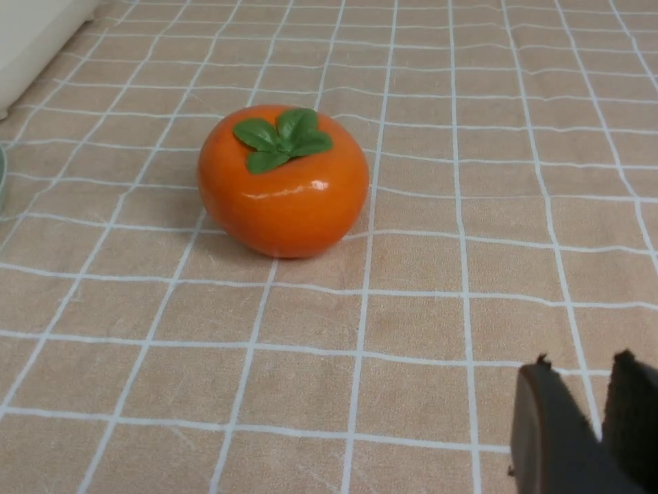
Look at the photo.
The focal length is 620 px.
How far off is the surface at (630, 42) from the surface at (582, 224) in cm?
24.9 cm
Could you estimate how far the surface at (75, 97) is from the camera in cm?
46.6 cm
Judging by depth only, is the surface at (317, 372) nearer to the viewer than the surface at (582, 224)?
yes
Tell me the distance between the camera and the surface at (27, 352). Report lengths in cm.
28.7 cm
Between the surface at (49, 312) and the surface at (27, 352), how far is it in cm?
2.5 cm
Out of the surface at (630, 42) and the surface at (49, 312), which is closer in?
the surface at (49, 312)
